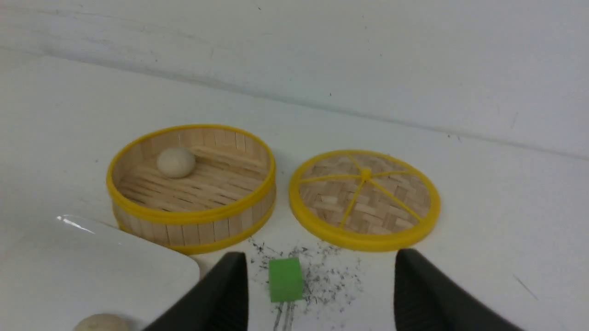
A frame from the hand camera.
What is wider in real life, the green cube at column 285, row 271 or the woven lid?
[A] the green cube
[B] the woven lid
B
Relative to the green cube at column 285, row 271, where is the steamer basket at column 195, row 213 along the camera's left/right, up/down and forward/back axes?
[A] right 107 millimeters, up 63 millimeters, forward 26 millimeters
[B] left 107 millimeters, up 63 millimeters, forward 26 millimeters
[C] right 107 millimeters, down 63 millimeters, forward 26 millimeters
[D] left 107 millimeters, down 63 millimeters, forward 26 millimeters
B
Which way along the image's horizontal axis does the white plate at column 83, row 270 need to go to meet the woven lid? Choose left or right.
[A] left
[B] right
B
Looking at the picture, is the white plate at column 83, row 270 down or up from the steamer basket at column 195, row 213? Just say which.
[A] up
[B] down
B
